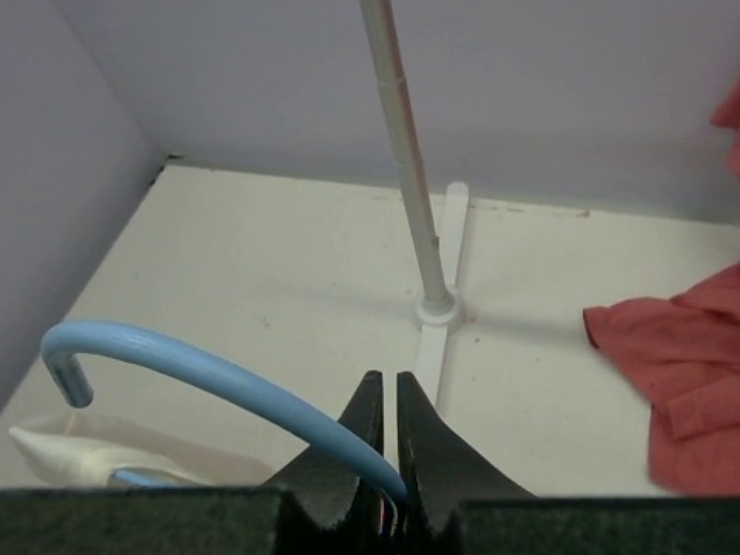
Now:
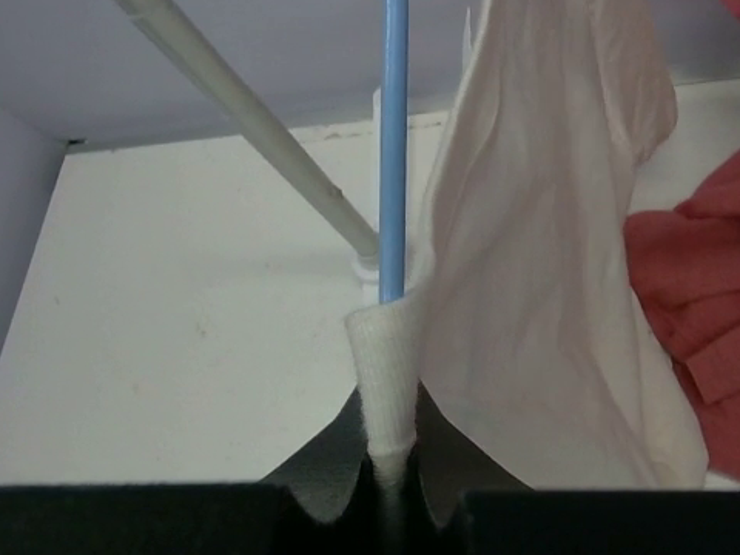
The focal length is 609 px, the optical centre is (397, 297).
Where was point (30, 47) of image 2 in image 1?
[187, 74]
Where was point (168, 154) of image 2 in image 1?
[263, 184]
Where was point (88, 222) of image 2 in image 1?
[178, 221]
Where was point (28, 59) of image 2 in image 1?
[180, 82]
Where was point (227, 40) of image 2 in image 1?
[351, 108]
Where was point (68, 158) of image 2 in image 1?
[168, 168]
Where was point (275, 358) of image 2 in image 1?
[331, 356]
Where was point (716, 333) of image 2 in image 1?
[689, 390]
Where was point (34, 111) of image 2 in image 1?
[156, 124]
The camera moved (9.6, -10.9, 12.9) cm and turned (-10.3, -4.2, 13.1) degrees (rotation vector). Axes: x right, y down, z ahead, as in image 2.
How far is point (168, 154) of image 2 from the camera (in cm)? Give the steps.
Same point in image 1: (263, 184)
Lens distortion: small
Corrected for the turn = (263, 184) rotated by (10.3, 4.2, -13.1) degrees = (268, 99)
Disparity in x = 268 - 168 = 100 px
Pixels from centre = 268 - 397 = -129 px
Depth = (focal length · move right - pixels from centre · move ahead) / disparity = (609 · 9.6 - (-129) · 12.9) / 100 = (5846.4 - (-1664.1)) / 100 = 7510.5 / 100 = 75.1 cm
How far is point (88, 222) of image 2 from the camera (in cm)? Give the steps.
Same point in image 1: (178, 221)
Lens distortion: small
Corrected for the turn = (178, 221) rotated by (10.3, 4.2, -13.1) degrees = (197, 158)
Disparity in x = 197 - 88 = 109 px
Pixels from centre = 197 - 397 = -200 px
Depth = (focal length · move right - pixels from centre · move ahead) / disparity = (609 · 9.6 - (-200) · 12.9) / 109 = (5846.4 - (-2580)) / 109 = 8426.4 / 109 = 77.3 cm
